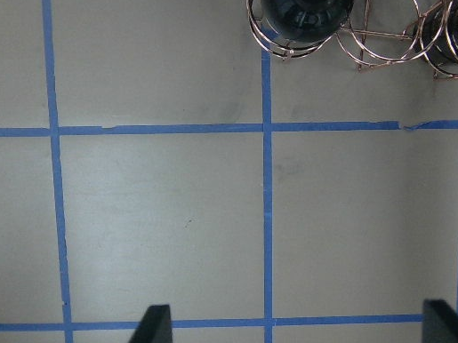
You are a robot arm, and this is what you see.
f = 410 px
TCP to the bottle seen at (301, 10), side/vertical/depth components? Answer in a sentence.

Move the gripper 1.5 centimetres to the right, 14.8 centimetres up and 15.0 centimetres forward.

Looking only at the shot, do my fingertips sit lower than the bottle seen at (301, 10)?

Yes.

